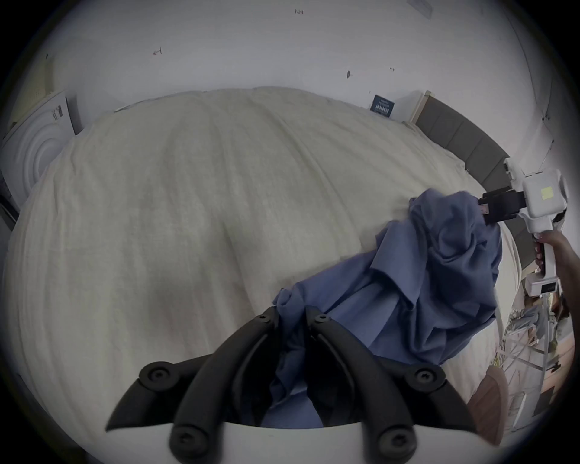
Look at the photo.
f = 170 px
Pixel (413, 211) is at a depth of 0.193 meters.
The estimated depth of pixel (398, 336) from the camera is 0.118 meters.
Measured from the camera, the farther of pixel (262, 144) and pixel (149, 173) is pixel (262, 144).
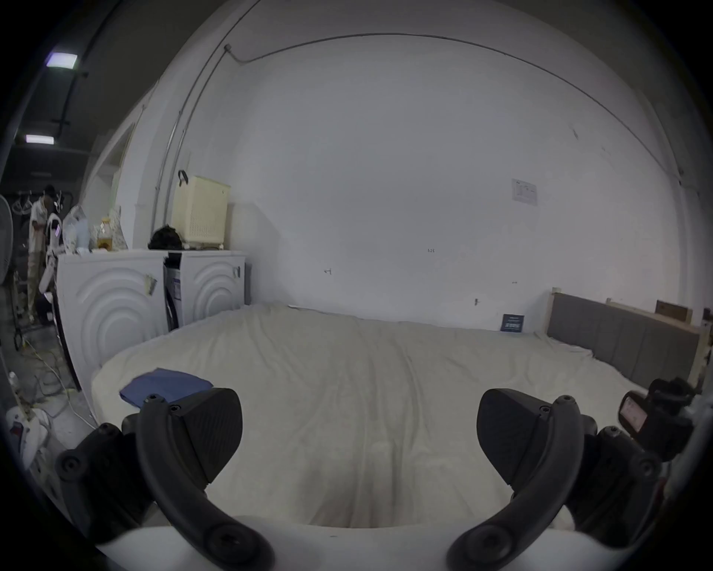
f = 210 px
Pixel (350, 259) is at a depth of 1.343 meters.
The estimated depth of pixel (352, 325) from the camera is 1.096 meters.
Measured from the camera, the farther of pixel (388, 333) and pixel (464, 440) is pixel (388, 333).
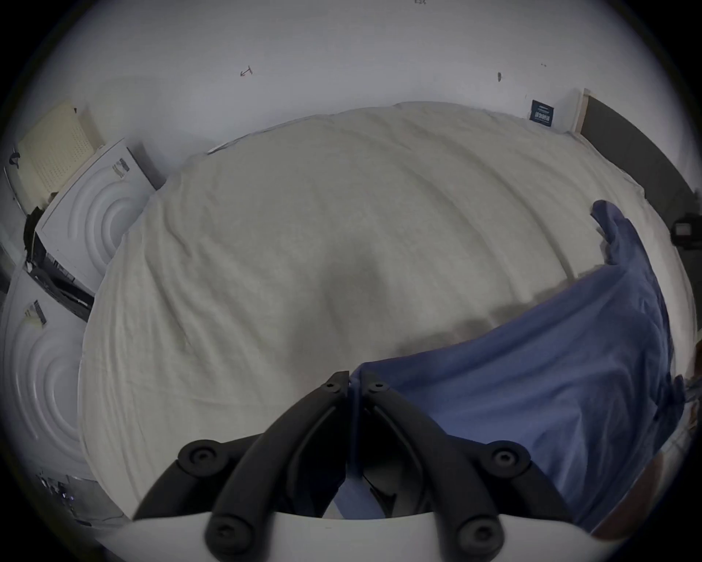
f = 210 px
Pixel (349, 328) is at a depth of 0.165 meters.
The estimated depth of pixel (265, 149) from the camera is 0.421 meters.
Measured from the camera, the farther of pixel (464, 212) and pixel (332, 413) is pixel (464, 212).
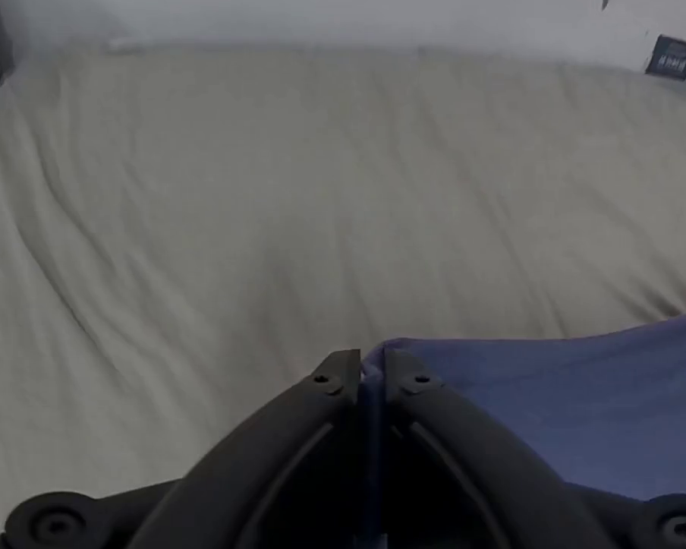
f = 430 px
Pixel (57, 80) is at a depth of 0.676 meters.
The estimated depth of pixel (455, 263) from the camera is 0.494 meters.
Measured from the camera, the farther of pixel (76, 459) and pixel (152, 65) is pixel (152, 65).
